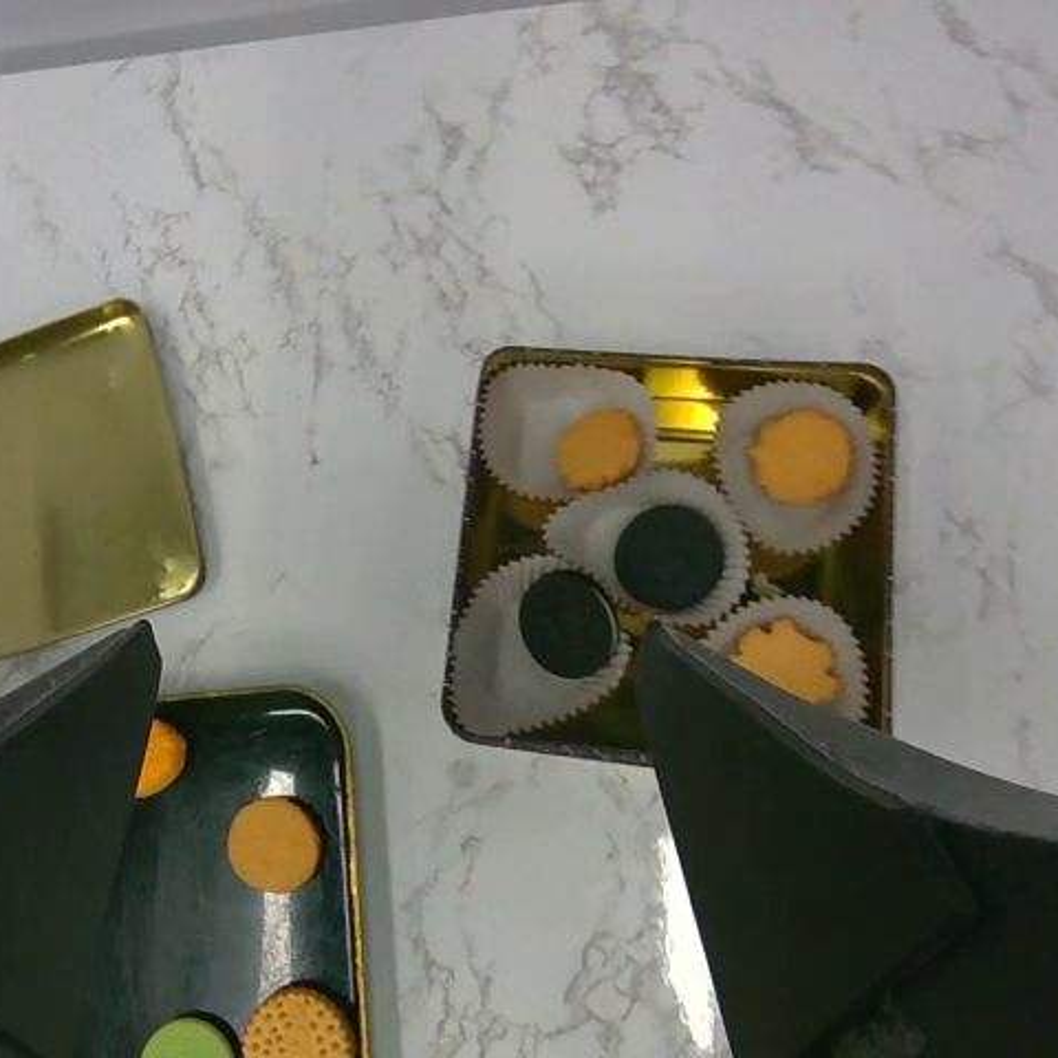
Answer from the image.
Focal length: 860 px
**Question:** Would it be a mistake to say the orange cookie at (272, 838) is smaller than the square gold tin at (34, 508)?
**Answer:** no

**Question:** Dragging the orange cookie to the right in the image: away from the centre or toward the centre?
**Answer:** toward the centre

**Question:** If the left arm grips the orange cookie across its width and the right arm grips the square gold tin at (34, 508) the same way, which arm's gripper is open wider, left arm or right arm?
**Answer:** right arm

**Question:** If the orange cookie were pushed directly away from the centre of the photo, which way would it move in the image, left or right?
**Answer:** left

